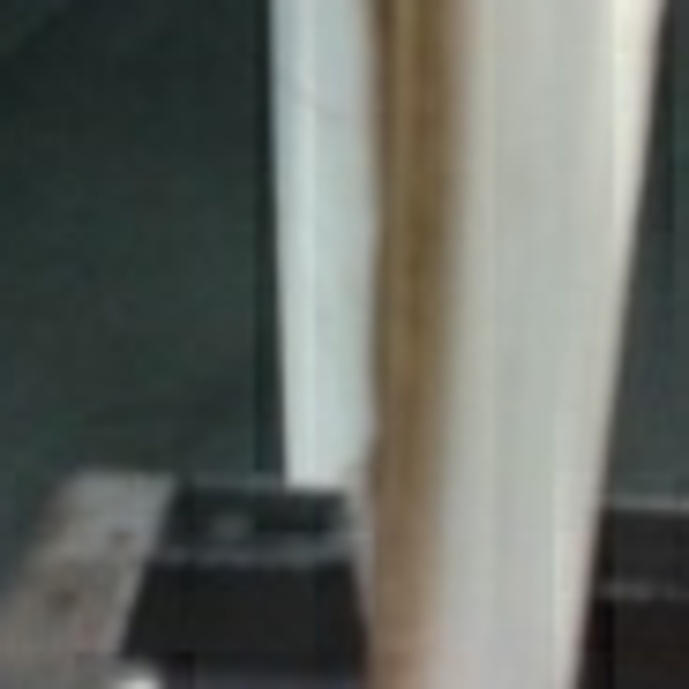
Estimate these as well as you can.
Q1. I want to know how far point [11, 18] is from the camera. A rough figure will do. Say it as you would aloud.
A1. Forty-five centimetres.

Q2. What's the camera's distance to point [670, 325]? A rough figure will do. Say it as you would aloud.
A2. Fifty-one centimetres.

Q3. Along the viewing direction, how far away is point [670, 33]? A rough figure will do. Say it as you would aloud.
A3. Forty-five centimetres.

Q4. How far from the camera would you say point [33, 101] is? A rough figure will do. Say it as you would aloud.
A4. Forty-seven centimetres.

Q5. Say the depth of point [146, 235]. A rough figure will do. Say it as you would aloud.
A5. Forty-nine centimetres.

